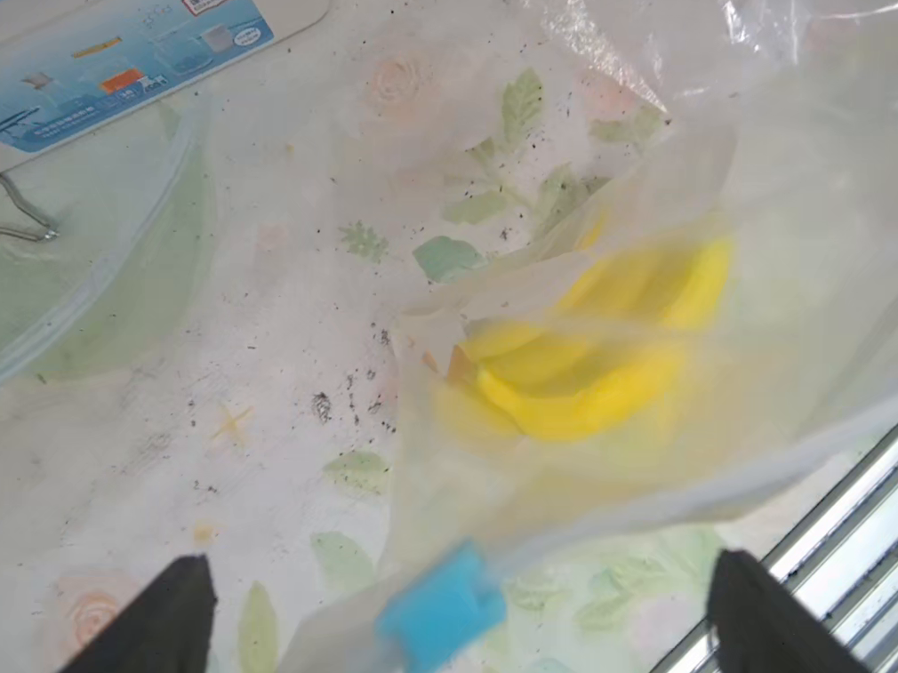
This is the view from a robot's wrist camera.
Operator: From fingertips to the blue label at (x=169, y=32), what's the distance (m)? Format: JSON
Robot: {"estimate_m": 0.366}
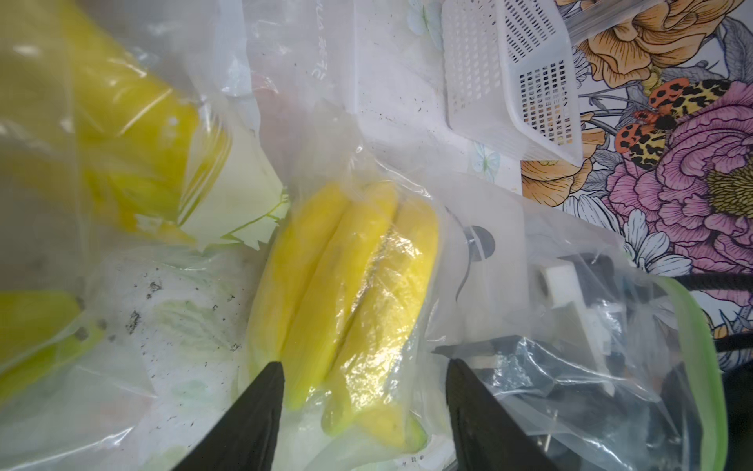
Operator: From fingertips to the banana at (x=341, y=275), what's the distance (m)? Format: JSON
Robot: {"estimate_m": 0.067}
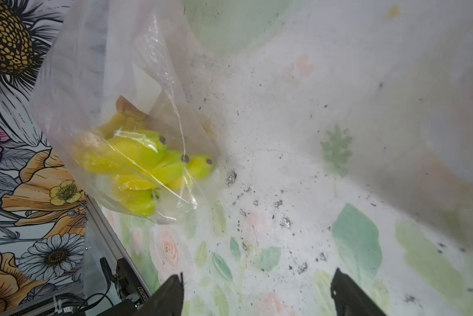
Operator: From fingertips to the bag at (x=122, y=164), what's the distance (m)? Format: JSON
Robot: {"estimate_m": 0.166}
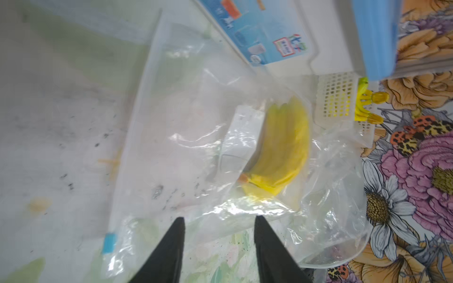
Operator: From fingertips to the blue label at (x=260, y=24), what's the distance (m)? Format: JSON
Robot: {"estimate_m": 0.214}
